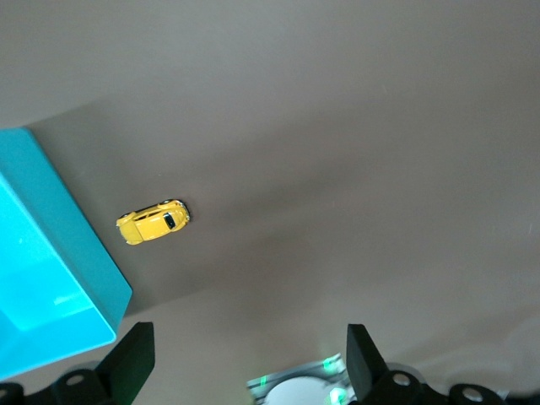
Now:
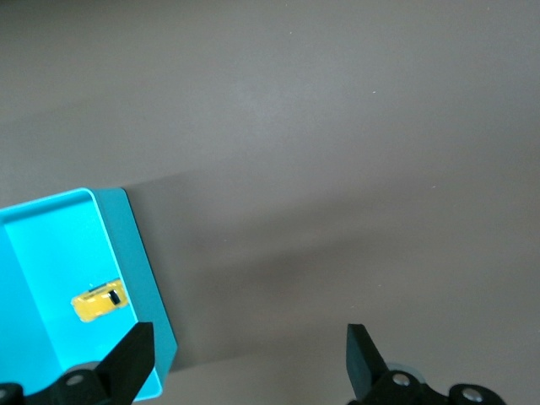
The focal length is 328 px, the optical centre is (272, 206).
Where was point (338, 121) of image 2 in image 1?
[268, 17]
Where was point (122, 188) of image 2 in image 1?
[25, 127]
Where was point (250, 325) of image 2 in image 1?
[203, 260]
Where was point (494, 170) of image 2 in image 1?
[450, 63]
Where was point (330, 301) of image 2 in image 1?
[283, 226]
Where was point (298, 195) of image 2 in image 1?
[232, 114]
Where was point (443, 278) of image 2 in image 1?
[398, 190]
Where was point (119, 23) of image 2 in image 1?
out of view
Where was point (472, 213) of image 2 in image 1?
[427, 115]
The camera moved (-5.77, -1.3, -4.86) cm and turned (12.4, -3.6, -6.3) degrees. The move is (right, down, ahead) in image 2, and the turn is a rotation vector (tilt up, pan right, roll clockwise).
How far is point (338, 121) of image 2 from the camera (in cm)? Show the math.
Same point in image 1: (268, 17)
Lens distortion: small
With the camera's turn undone = (268, 17) rotated by (-12.4, 3.6, 6.3) degrees = (303, 103)
Parallax in x = 303 - 338 = -35 px
Pixels from centre = 303 - 272 = 31 px
Depth = (focal length * move right - pixels from centre * move ahead) / parallax = (328 * (-5.77) - 31 * (-4.86)) / (-35) = (-1892.56 - (-150.66)) / (-35) = -1741.9 / (-35) = 49.8 cm
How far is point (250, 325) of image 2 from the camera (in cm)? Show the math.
Same point in image 1: (203, 260)
Lens distortion: small
With the camera's turn undone = (203, 260) rotated by (-12.4, 3.6, 6.3) degrees = (211, 328)
Parallax in x = 211 - 250 = -39 px
Pixels from centre = 211 - 272 = -61 px
Depth = (focal length * move right - pixels from centre * move ahead) / parallax = (328 * (-5.77) - (-61) * (-4.86)) / (-39) = (-1892.56 - 296.46) / (-39) = -2189.02 / (-39) = 56.1 cm
